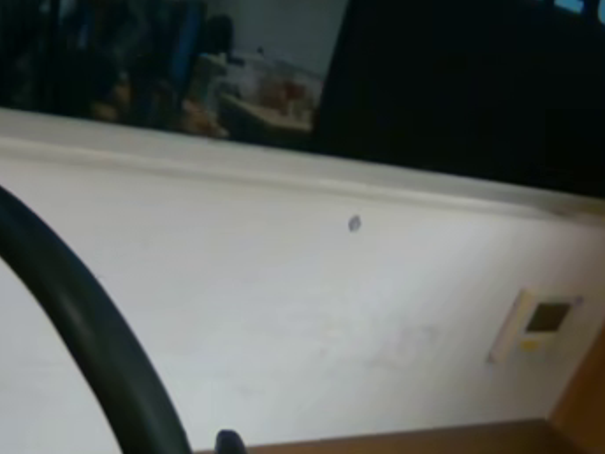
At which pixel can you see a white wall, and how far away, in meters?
(173, 292), 0.598 meters

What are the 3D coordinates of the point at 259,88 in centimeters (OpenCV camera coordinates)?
(-4.8, -14.8, 62.2)

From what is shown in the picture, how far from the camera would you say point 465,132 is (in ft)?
2.611

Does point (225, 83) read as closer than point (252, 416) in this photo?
Yes

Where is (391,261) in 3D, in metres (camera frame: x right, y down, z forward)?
(0.107, 0.044, 0.736)

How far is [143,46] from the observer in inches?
21.36

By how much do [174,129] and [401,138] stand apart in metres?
0.298

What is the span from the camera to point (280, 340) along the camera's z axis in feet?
2.300

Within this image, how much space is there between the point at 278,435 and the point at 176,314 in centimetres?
27.2

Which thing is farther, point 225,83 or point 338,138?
point 338,138

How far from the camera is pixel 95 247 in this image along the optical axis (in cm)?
53.3

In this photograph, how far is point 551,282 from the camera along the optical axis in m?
0.918

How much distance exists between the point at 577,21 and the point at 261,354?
58.9 centimetres

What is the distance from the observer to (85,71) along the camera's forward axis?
523mm

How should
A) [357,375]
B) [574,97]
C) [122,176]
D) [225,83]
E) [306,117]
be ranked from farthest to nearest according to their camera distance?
[574,97] > [357,375] > [306,117] > [225,83] > [122,176]

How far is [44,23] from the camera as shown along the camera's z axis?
48.9 centimetres

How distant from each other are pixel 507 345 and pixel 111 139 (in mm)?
684

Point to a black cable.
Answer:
(50, 292)

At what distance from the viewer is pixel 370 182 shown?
67.9cm
